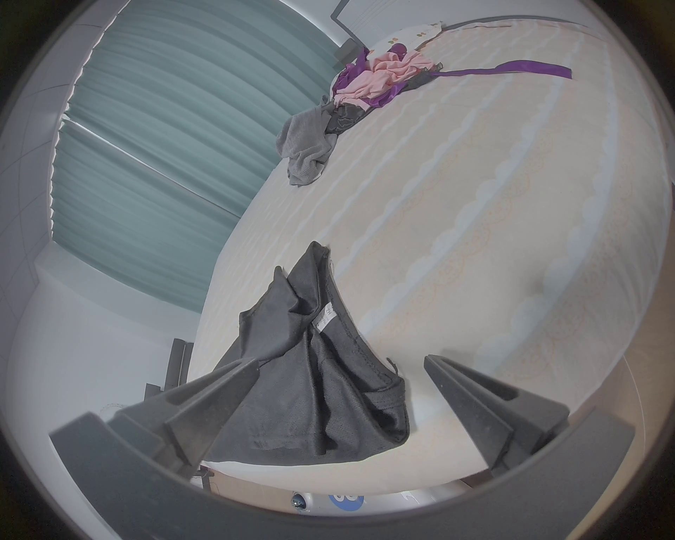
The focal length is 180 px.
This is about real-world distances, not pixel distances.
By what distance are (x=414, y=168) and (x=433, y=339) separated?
175 mm

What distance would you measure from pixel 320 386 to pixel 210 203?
6.217ft

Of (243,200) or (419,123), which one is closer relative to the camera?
(419,123)

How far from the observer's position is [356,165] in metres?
0.274

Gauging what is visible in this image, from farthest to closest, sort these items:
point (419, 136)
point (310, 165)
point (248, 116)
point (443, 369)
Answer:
point (248, 116) → point (310, 165) → point (419, 136) → point (443, 369)

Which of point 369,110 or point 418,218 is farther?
point 369,110

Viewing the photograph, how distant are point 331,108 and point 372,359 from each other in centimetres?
58.3

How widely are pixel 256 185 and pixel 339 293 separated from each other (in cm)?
167.9

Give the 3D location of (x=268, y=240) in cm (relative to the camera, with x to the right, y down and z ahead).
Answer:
(-17.3, -7.5, 43.9)

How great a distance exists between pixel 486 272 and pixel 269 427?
252mm

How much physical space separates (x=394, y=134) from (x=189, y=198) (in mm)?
1875

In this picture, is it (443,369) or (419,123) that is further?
(419,123)

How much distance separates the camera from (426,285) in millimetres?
123

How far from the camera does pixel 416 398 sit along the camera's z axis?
95mm

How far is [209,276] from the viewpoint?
6.495 feet

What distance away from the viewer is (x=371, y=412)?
3.96 inches

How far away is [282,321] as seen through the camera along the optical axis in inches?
8.39

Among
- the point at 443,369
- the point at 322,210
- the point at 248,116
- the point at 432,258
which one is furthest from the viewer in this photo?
the point at 248,116

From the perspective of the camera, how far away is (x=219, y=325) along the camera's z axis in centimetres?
51.1

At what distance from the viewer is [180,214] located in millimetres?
1386

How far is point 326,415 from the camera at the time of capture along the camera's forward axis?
0.402 feet

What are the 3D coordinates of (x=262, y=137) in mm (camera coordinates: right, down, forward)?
(-616, -1090, 1225)

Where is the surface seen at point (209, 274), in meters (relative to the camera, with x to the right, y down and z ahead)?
(-1.566, 0.047, 1.953)
